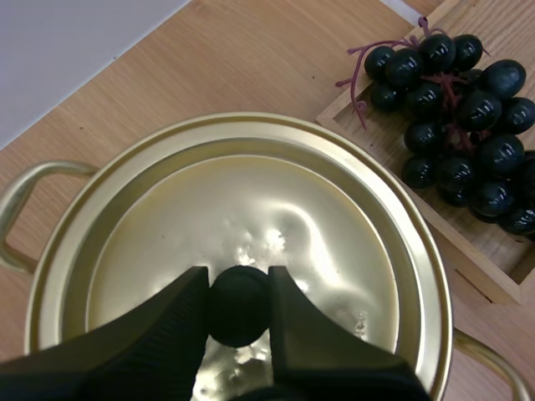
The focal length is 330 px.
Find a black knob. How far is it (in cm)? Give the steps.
Position in the image: (238, 321)
Endpoints: (238, 266), (238, 347)
Size in pixels = 347 - 266 = 81 px
Real size ≈ 2.9 cm
Distance from the camera = focal length × real size / size in pixels = 330 × 2.9 / 81 = 11.8 cm
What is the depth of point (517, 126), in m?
0.176
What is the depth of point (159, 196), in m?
0.147
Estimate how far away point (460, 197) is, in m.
0.184
